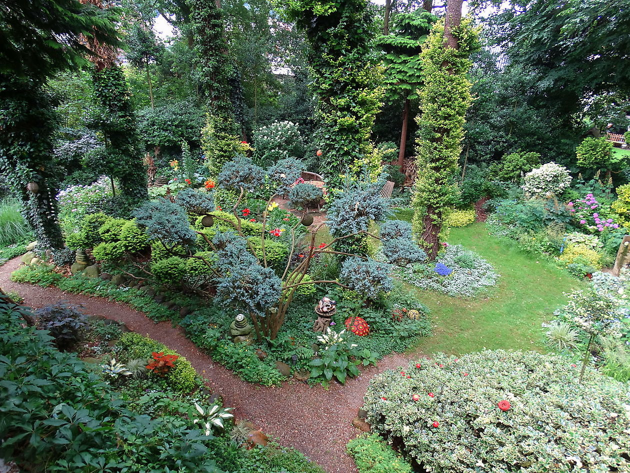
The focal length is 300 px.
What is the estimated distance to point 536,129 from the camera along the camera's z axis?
11.2 metres

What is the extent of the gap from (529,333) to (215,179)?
9482mm

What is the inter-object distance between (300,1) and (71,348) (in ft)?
22.2

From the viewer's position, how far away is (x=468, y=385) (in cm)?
350

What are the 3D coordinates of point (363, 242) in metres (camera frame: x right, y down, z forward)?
(0.97, 0.11, 6.03)

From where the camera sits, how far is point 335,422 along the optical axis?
3854 millimetres

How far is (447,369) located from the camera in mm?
4059

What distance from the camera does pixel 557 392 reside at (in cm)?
324

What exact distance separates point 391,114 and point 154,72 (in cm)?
1180

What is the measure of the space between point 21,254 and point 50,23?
7458 millimetres

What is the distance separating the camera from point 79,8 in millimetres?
2902

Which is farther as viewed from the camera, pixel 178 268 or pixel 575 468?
pixel 178 268

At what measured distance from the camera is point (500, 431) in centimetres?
296

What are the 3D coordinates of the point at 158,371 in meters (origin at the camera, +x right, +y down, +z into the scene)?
(-1.96, 1.69, 3.75)

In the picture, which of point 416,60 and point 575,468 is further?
point 416,60

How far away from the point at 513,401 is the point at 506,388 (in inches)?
8.6

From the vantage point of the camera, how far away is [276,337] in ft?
15.9

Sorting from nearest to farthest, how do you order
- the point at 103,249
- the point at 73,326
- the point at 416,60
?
the point at 73,326 < the point at 103,249 < the point at 416,60

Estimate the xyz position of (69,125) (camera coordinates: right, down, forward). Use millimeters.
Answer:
(-8108, -3646, 9859)

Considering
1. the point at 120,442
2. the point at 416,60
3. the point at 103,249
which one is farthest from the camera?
the point at 416,60

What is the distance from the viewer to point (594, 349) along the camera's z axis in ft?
16.2

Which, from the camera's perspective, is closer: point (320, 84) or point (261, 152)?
point (320, 84)

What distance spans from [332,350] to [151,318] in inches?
130
